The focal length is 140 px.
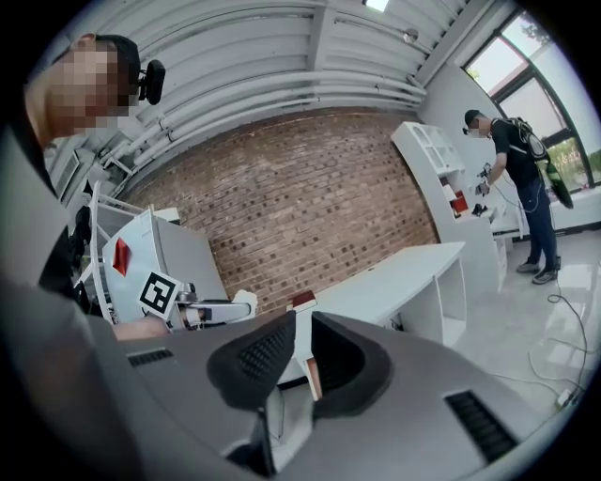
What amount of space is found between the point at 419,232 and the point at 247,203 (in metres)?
1.699

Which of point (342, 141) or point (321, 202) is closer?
point (321, 202)

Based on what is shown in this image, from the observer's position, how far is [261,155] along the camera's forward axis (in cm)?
115.4

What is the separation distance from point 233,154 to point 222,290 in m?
1.192

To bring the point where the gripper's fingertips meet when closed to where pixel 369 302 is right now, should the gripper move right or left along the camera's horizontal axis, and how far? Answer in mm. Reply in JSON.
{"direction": "right", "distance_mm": 329}

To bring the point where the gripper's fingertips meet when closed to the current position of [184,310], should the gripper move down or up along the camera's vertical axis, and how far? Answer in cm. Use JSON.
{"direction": "down", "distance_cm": 6.1}

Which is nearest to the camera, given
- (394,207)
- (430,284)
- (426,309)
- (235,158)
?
(430,284)

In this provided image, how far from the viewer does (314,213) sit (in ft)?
3.746

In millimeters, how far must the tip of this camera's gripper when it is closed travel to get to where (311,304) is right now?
819

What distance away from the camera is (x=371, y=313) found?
0.532m

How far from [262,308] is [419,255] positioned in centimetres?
125.5

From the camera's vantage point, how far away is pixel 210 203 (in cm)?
106.4

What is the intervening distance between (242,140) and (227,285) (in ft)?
4.398

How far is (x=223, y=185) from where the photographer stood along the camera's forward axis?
1.090 meters

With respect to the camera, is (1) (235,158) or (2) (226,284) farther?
(1) (235,158)

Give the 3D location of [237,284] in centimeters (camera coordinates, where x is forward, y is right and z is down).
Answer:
(102.2, -51.6, 33.6)

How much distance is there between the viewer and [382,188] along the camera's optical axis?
124.8 centimetres

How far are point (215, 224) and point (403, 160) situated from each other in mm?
2091

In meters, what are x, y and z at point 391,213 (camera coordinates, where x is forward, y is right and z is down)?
(1.227, 0.845, -0.263)

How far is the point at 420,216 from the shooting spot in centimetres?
127.5

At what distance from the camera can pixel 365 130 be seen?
52.18 inches

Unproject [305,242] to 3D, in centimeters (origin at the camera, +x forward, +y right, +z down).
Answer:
(110.9, 1.9, 1.4)

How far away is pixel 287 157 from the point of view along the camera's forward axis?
117.5 centimetres

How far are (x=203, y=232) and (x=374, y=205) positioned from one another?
59.81 inches

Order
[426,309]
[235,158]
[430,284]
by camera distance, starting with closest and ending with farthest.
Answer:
1. [430,284]
2. [426,309]
3. [235,158]

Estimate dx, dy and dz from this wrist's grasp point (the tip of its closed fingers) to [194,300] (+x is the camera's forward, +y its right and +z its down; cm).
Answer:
(10.3, -19.0, 5.4)

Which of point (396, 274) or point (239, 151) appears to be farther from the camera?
point (239, 151)
